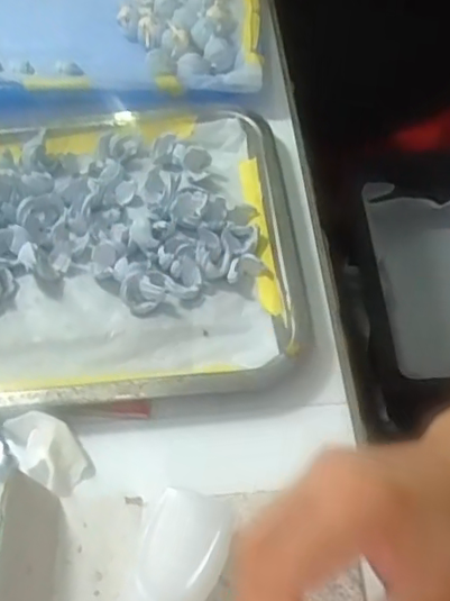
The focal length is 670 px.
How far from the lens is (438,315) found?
0.776m

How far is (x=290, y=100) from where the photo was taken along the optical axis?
1.887 ft

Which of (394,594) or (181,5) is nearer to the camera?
(394,594)

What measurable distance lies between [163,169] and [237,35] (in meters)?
0.166

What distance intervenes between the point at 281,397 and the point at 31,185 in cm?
24.2

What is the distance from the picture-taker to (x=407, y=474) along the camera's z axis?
0.785 feet

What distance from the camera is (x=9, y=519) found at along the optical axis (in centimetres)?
30.6

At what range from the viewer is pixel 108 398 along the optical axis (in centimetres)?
38.2

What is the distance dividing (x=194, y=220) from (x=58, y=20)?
313 mm

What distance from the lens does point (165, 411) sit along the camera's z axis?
1.271ft

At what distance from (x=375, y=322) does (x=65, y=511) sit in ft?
1.459

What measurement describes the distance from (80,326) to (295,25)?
0.816m

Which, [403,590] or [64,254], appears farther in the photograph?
[64,254]

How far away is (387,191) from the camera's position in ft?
2.601

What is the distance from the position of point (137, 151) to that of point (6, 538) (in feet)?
1.061

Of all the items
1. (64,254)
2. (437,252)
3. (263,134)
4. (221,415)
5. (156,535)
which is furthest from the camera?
(437,252)

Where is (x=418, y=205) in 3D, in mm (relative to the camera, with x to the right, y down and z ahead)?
(223, -109, 801)

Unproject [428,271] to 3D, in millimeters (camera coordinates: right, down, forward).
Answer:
(235, -32, 794)

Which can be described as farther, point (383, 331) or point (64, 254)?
point (383, 331)

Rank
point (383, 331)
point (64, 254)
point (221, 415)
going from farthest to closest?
1. point (383, 331)
2. point (64, 254)
3. point (221, 415)

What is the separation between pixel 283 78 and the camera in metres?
0.584

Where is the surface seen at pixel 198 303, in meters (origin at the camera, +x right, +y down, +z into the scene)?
(-0.018, 0.003, 0.437)

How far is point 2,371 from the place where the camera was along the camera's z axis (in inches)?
16.16
